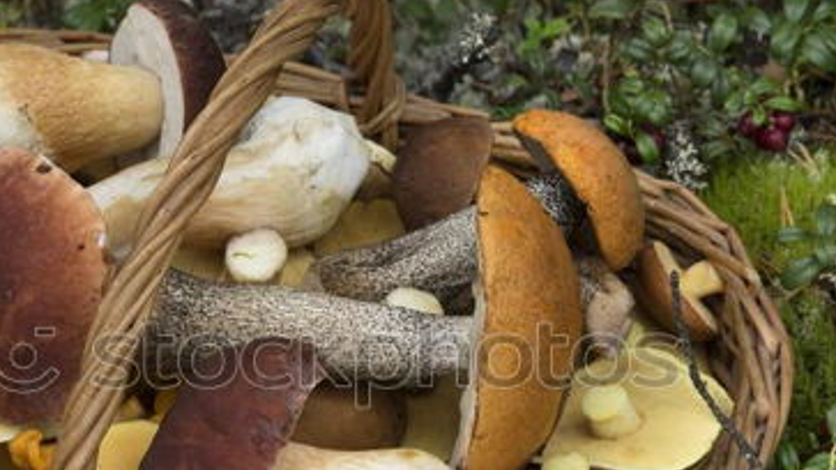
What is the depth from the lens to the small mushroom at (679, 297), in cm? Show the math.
Edge pixels: (647, 240), (715, 337)
Actual size across the view ≈ 20.6 cm
Size in the image = √((715 - 647)² + (337 - 240)²) = 118 px
Focal length ≈ 1690 px
Distance from the camera = focal length · actual size / size in the image = 1690 · 20.6 / 118 = 295.0 cm
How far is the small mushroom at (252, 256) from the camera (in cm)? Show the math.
Edge pixels: (223, 255), (289, 255)
Actual size across the view ≈ 10.7 cm
Size in the image = 289 - 223 = 66 px
Distance from the camera = focal length · actual size / size in the image = 1690 · 10.7 / 66 = 274.0 cm
